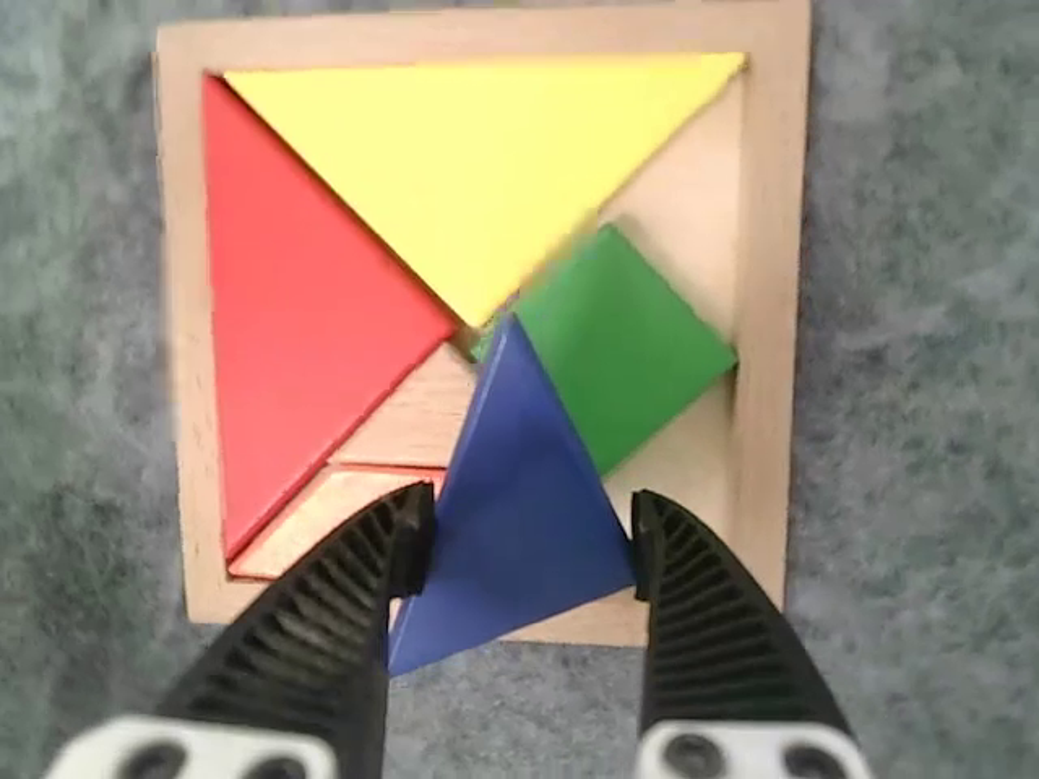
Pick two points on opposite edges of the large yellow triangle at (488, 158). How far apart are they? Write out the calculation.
Real size ≈ 4.5 cm
Endpoints: (485, 61), (495, 311)
Size in the image = √((495 − 485)² + (311 − 61)²) = 250 px
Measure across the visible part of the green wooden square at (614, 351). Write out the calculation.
Real size ≈ 3.5 cm
Endpoints: (550, 277), (673, 419)
Size in the image = √((673 − 550)² + (419 − 277)²) = 188 px
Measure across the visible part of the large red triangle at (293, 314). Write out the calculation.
Real size ≈ 4.7 cm
Endpoints: (213, 319), (442, 307)
Size in the image = √((442 − 213)² + (319 − 307)²) = 229 px
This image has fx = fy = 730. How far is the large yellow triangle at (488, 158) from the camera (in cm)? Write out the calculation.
Distance from the camera = focal length × real size ÷ size in the image = 730 × 4.5 ÷ 250 = 13.1 cm
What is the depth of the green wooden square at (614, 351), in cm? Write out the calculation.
Distance from the camera = focal length × real size ÷ size in the image = 730 × 3.5 ÷ 188 = 13.6 cm
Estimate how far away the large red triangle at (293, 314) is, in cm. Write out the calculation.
Distance from the camera = focal length × real size ÷ size in the image = 730 × 4.7 ÷ 229 = 15.0 cm
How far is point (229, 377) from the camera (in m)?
0.148
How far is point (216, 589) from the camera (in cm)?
15.5
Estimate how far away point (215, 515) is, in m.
0.153
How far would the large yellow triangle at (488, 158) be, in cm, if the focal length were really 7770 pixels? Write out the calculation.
Distance from the camera = focal length × real size ÷ size in the image = 7770 × 4.5 ÷ 250 = 139.9 cm
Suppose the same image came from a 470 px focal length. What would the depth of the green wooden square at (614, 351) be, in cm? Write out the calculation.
Distance from the camera = focal length × real size ÷ size in the image = 470 × 3.5 ÷ 188 = 8.8 cm
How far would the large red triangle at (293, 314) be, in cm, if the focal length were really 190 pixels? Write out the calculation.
Distance from the camera = focal length × real size ÷ size in the image = 190 × 4.7 ÷ 229 = 3.9 cm
